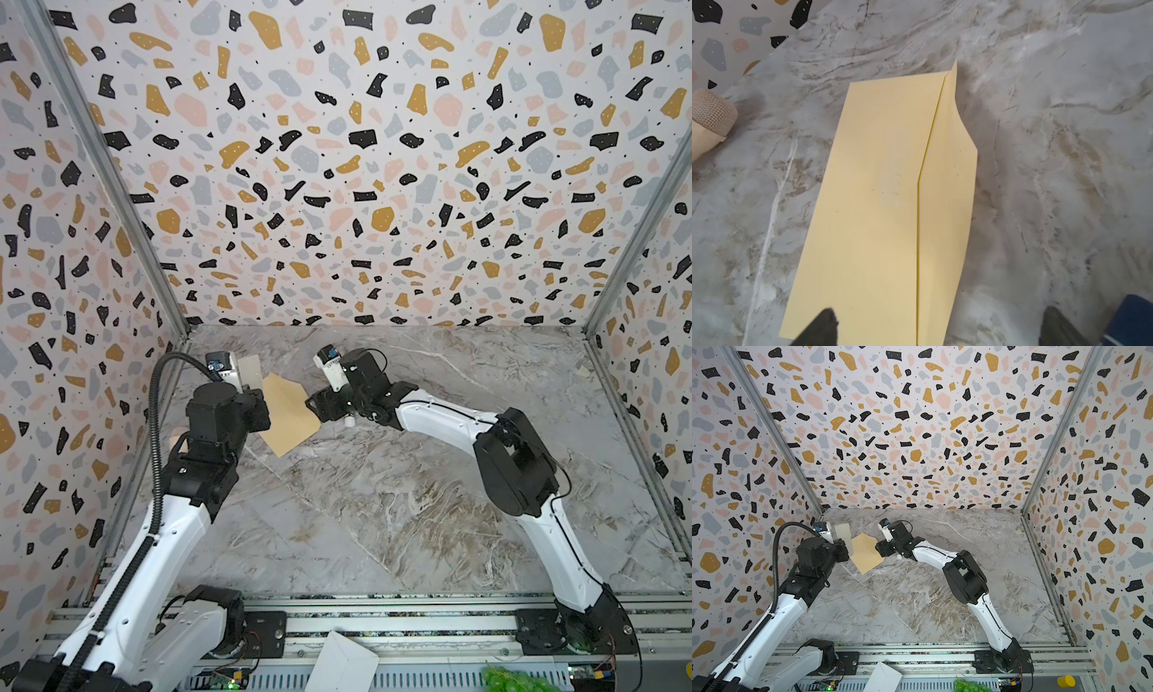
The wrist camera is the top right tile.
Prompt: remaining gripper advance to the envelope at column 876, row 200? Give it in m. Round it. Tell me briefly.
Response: Looks like 0.13 metres.

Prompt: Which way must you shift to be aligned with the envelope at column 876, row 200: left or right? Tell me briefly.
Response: Left, that's it.

